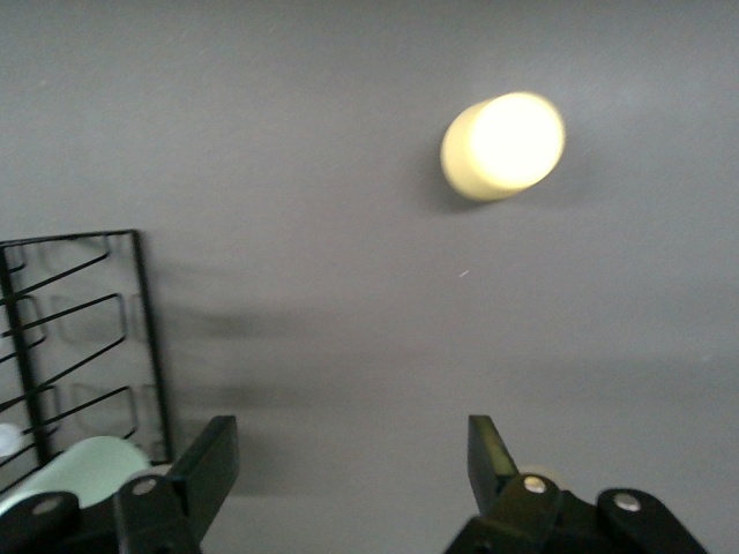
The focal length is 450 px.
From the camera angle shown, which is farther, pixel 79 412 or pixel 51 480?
pixel 79 412

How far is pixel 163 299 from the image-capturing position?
0.40 metres

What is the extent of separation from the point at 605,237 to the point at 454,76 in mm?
177

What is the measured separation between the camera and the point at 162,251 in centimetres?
39.1

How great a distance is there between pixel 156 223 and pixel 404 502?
1.119 ft

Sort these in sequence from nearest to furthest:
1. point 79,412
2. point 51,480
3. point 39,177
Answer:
point 51,480 → point 39,177 → point 79,412

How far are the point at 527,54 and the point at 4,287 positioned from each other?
0.49m

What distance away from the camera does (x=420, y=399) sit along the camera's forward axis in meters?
0.40

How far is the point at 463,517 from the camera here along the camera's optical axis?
1.373 ft

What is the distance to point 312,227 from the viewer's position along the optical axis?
378mm

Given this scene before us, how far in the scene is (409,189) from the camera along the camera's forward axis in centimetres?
36.6

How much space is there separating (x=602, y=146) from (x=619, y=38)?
79mm

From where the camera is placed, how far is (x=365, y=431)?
0.41 metres

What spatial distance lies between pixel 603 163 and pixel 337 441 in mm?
330

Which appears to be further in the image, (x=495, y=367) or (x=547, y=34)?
(x=495, y=367)

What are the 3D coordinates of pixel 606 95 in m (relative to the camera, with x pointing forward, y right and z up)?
(0.342, 0.181, 0.142)

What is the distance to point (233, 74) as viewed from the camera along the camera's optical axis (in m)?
0.36

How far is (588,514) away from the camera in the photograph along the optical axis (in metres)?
0.10

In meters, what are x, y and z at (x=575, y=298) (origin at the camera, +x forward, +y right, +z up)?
(0.372, 0.170, -0.016)

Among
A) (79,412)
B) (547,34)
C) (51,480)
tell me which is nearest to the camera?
(51,480)

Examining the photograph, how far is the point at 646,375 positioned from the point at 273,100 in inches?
15.32

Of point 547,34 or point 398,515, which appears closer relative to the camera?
point 547,34

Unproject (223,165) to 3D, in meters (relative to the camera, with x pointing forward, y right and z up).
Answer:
(0.373, -0.125, 0.095)
